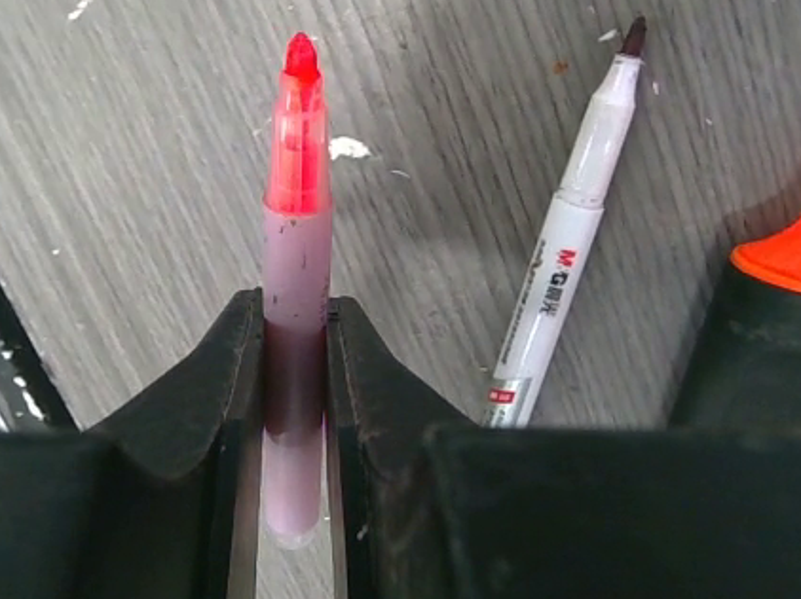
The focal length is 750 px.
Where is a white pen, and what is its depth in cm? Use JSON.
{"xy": [572, 220], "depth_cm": 14.6}
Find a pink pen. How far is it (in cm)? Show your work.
Pixel: (298, 249)
Opposite edges: (264, 290), (326, 291)
Size in pixels = √((326 - 264)² + (291 - 290)²) = 62 px
Real size ≈ 1.0 cm
Depth = focal length · real size / size in pixels = 750 · 1.0 / 62 = 12.1 cm
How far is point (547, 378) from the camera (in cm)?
17.0
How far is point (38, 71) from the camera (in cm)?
18.3
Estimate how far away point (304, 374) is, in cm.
12.6
